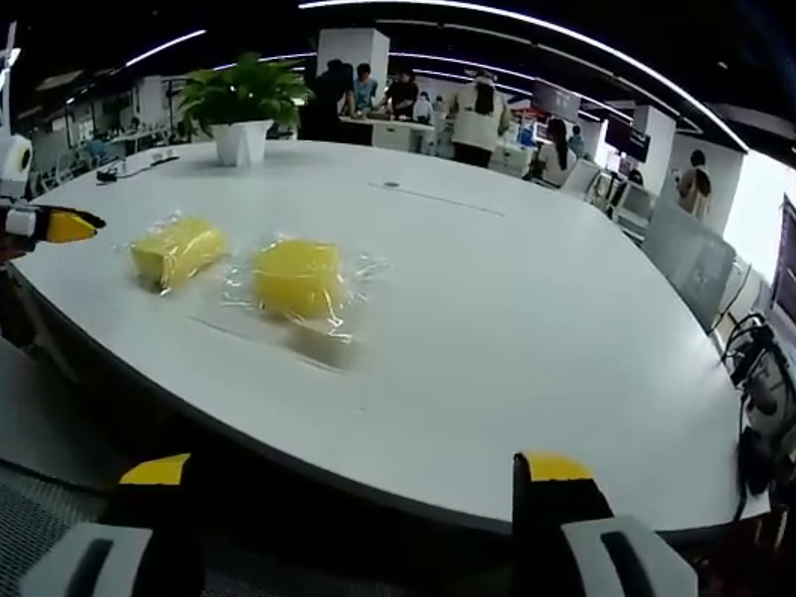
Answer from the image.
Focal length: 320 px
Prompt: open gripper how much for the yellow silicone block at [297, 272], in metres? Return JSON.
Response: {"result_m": 0.073}

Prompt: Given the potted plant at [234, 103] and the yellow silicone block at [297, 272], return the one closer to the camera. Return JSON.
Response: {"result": "yellow silicone block"}

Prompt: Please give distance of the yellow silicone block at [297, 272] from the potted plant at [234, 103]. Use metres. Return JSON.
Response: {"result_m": 0.684}

